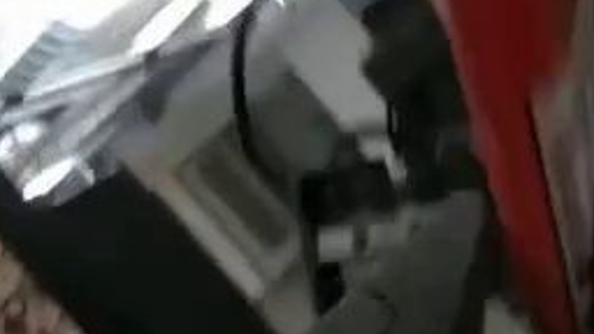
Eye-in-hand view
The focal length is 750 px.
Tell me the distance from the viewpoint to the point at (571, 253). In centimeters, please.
8.5
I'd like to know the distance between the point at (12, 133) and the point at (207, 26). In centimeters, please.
128.8
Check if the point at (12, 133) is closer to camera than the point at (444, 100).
no
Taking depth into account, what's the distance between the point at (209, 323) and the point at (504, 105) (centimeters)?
341.3
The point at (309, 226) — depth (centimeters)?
27.3
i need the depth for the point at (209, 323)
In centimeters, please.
340.4
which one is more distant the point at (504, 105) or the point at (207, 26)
point at (207, 26)
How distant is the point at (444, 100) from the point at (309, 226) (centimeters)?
10.3
